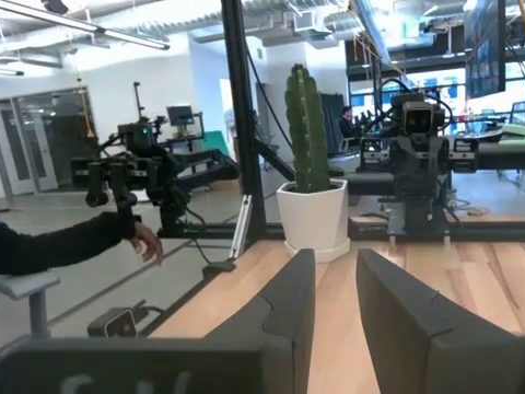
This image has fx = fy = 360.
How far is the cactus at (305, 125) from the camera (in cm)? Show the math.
Real size ~ 22.8 cm
Edges: (299, 64), (313, 191)
Size in pixels = sqrt((313 - 299)**2 + (191 - 64)**2) = 128 px
Depth = focal length * real size / size in pixels = 360 * 22.8 / 128 = 64.1 cm
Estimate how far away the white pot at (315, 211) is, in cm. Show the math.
Real size ~ 12.6 cm
Edges: (281, 223), (347, 220)
Size in pixels = sqrt((347 - 281)**2 + (223 - 220)**2) = 66 px
Depth = focal length * real size / size in pixels = 360 * 12.6 / 66 = 68.7 cm
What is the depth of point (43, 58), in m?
5.210
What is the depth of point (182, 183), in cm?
87.0
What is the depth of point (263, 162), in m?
0.816
